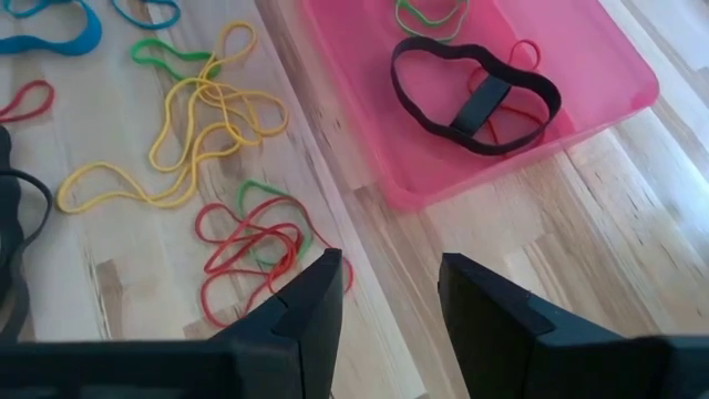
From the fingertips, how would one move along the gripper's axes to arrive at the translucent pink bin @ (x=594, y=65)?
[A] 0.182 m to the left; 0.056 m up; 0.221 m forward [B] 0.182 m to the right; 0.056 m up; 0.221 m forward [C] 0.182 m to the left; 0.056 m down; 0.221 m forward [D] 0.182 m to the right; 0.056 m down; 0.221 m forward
[B] 0.182 m to the right; 0.056 m up; 0.221 m forward
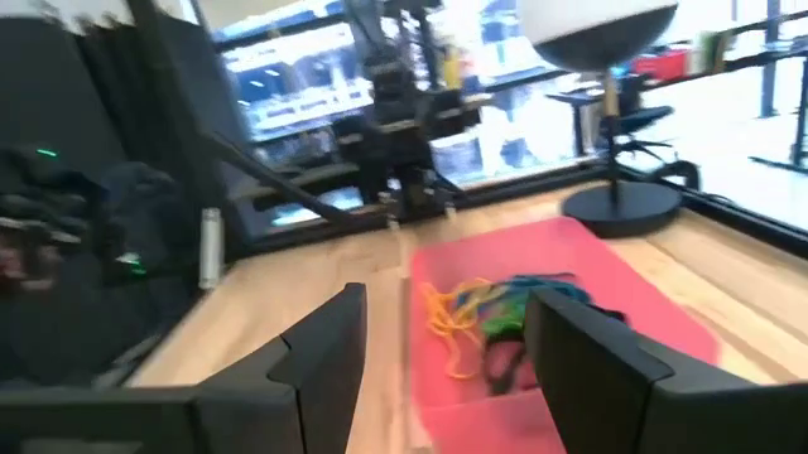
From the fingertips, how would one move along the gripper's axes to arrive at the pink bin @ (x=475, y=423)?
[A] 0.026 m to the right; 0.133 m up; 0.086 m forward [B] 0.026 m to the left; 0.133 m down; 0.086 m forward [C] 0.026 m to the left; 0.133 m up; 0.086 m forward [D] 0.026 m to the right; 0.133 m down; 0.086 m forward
[D] 0.026 m to the right; 0.133 m down; 0.086 m forward
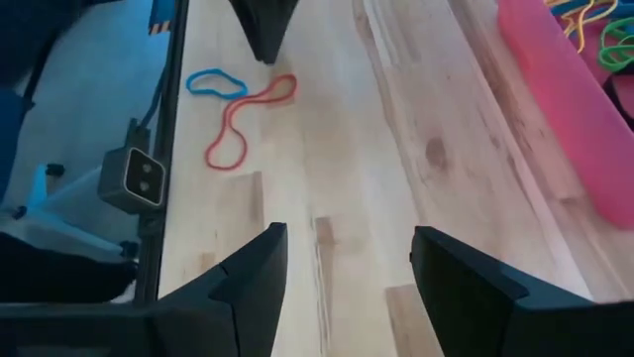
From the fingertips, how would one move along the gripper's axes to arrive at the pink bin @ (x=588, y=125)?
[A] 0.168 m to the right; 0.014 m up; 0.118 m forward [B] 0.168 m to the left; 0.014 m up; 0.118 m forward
[A] 0.168 m to the right; 0.014 m up; 0.118 m forward
